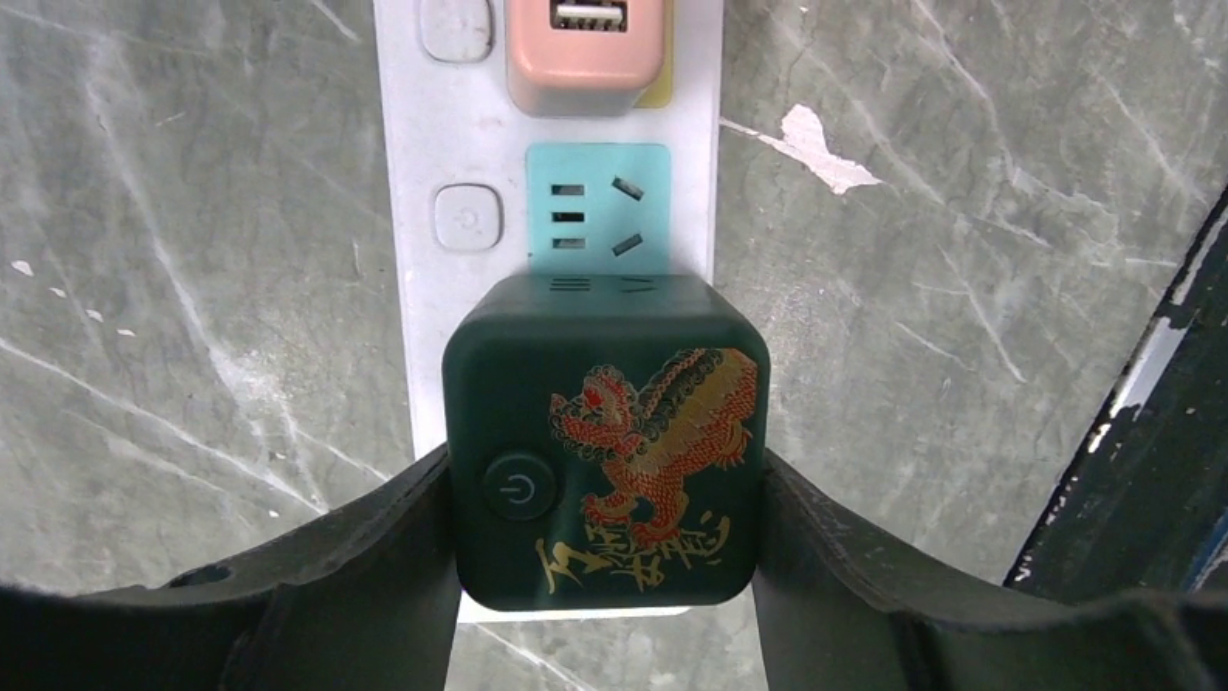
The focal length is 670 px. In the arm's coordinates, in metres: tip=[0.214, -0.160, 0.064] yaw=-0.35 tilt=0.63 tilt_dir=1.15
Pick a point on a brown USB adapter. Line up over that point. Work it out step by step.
Brown USB adapter: at (586, 45)
Going straight down, the gripper lands at: (613, 454)
Offset right in the picture ≈ -0.004 m
Offset up in the picture ≈ 0.078 m
Picture right, in the arm's axes = (cos(yaw), sin(yaw)) = (cos(-0.35), sin(-0.35)) = (0.939, -0.343)
Picture up, in the arm's axes = (-sin(yaw), cos(yaw)) = (0.343, 0.939)
Move = offset right × picture right + offset up × picture up = -0.004 × (0.939, -0.343) + 0.078 × (0.343, 0.939) = (0.023, 0.075) m
Goal = tip + move = (0.214, -0.160) + (0.023, 0.075) = (0.237, -0.085) m
Distance to move = √(0.023² + 0.075²) = 0.078 m
Lined up to begin with (within 0.02 m)? 0.078 ≥ 0.02, so no
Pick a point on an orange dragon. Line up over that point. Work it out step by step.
Orange dragon: at (658, 433)
Going straight down, the gripper lands at: (613, 454)
Offset right in the picture ≈ 0.008 m
Offset up in the picture ≈ 0.017 m
Picture right, in the arm's axes = (cos(yaw), sin(yaw)) = (cos(-0.35), sin(-0.35)) = (0.939, -0.343)
Picture up, in the arm's axes = (-sin(yaw), cos(yaw)) = (0.343, 0.939)
Move = offset right × picture right + offset up × picture up = 0.008 × (0.939, -0.343) + 0.017 × (0.343, 0.939) = (0.013, 0.013) m
Goal = tip + move = (0.214, -0.160) + (0.013, 0.013) = (0.227, -0.147) m
Distance to move = √(0.013² + 0.013²) = 0.018 m
Lined up to begin with (within 0.02 m)? 0.018 < 0.02, so yes
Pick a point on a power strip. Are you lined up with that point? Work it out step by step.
Power strip: at (466, 143)
Going straight down, the gripper lands at: (613, 454)
Offset right in the picture ≈ -0.033 m
Offset up in the picture ≈ 0.067 m
Picture right, in the arm's axes = (cos(yaw), sin(yaw)) = (cos(-0.35), sin(-0.35)) = (0.939, -0.343)
Picture up, in the arm's axes = (-sin(yaw), cos(yaw)) = (0.343, 0.939)
Move = offset right × picture right + offset up × picture up = -0.033 × (0.939, -0.343) + 0.067 × (0.343, 0.939) = (-0.008, 0.074) m
Goal = tip + move = (0.214, -0.160) + (-0.008, 0.074) = (0.206, -0.086) m
Distance to move = √((-0.008)² + 0.074²) = 0.074 m
Lined up (within 0.02 m)? 0.074 ≥ 0.02, so no
